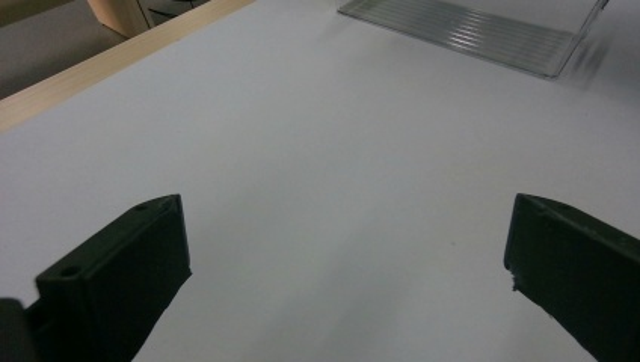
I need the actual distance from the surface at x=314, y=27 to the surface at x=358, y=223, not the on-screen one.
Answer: 10.5 inches
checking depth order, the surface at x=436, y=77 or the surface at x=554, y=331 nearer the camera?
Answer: the surface at x=554, y=331
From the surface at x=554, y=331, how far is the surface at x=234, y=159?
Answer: 9.1 inches
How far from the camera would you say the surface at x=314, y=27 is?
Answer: 15.1 inches
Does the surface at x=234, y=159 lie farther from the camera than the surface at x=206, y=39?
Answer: no
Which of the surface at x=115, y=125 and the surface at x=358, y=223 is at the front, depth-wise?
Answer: the surface at x=358, y=223
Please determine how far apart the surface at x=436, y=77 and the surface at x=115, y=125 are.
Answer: 11.8 inches
